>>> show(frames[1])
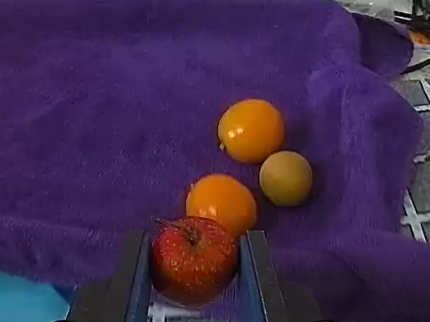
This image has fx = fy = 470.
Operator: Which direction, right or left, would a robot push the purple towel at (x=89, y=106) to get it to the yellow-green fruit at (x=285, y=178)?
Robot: Right.
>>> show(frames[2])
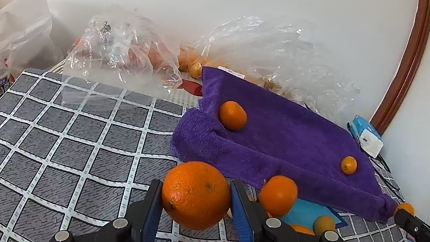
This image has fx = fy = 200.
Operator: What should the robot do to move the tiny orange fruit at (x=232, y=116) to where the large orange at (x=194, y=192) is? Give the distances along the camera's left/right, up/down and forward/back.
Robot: Left: 48 millimeters / down: 53 millimeters / back: 155 millimeters.
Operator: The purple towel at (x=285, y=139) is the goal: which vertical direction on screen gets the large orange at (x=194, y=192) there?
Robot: Up.
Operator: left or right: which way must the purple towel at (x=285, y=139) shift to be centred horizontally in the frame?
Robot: Left.
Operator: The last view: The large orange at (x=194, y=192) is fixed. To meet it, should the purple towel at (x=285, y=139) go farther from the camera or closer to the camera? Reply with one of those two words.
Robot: Closer.
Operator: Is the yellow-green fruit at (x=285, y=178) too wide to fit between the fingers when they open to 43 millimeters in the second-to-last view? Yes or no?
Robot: No.
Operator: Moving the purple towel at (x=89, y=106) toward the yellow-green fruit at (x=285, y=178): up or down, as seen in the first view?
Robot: Down.
